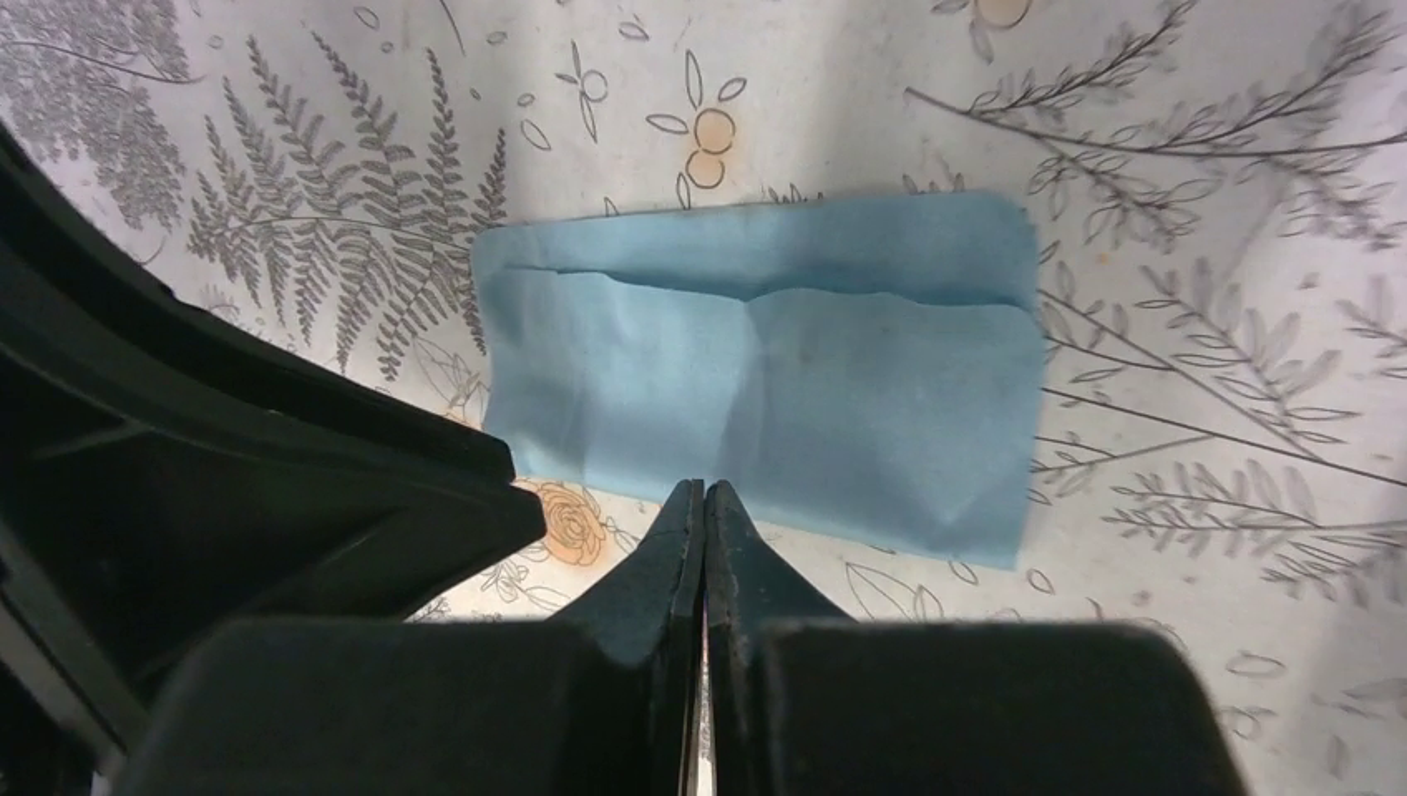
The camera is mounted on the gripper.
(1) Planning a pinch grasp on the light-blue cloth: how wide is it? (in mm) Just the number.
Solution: 71
